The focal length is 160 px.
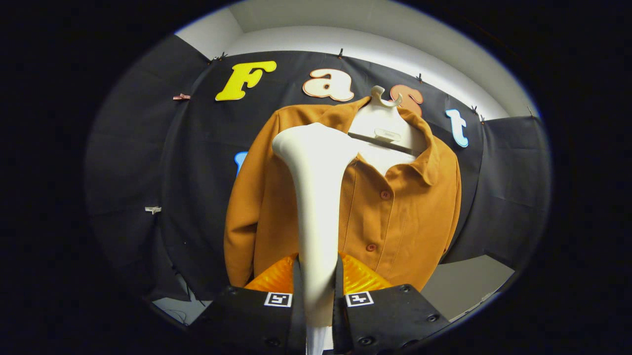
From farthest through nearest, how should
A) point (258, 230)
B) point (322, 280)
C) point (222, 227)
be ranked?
point (222, 227), point (258, 230), point (322, 280)

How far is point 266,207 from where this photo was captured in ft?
0.715

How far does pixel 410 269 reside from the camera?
221 mm

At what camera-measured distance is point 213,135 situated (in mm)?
580

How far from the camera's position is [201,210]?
57.5cm

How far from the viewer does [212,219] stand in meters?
0.578

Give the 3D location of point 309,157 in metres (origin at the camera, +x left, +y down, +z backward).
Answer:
(0.008, -0.023, -0.116)

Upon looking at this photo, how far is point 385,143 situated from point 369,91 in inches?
23.62

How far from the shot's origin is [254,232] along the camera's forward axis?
8.69 inches

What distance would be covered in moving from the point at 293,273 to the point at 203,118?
853 millimetres

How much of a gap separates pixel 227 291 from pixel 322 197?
3.75 inches

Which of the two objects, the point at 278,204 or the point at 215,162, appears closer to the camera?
the point at 278,204

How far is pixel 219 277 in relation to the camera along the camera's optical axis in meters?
0.590

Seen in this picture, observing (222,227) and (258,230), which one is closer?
(258,230)

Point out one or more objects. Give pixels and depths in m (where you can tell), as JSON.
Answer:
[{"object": "orange shirt", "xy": [395, 207], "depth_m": 0.230}, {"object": "white hanger", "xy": [382, 121]}, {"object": "garment steamer", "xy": [316, 197], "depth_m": 0.113}]

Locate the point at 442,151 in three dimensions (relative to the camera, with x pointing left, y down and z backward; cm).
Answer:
(-23.8, -7.4, -24.4)

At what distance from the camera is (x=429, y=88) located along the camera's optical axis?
0.630m

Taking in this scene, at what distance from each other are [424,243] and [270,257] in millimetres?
259
